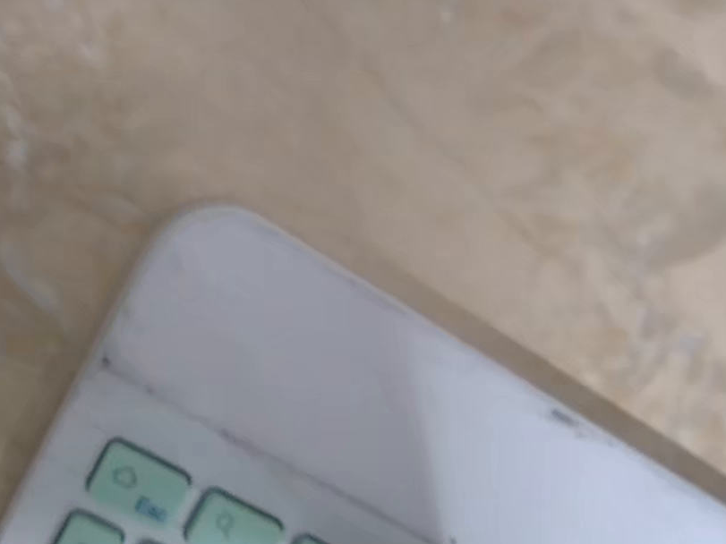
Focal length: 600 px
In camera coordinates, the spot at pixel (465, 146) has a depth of 9 centimeters.
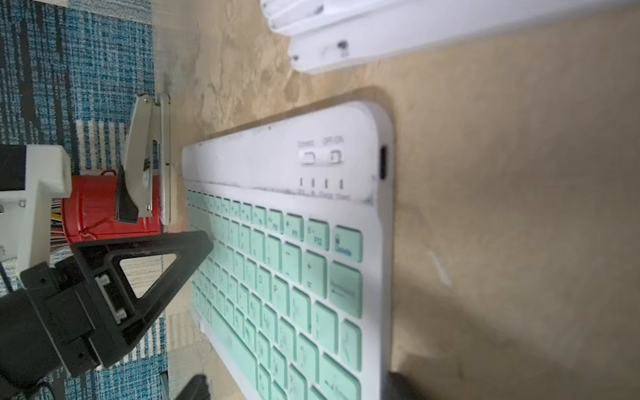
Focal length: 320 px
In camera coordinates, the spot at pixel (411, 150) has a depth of 9 centimeters.
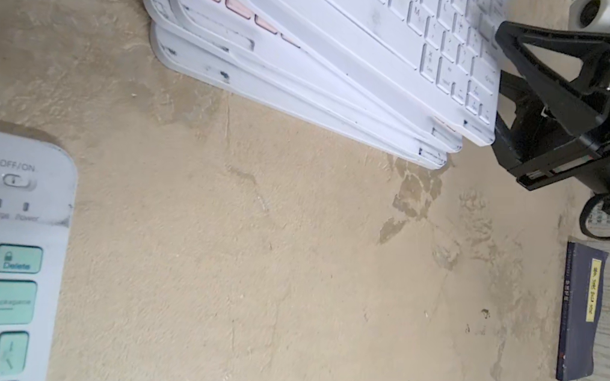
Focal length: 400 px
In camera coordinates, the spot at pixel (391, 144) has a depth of 27 centimeters.
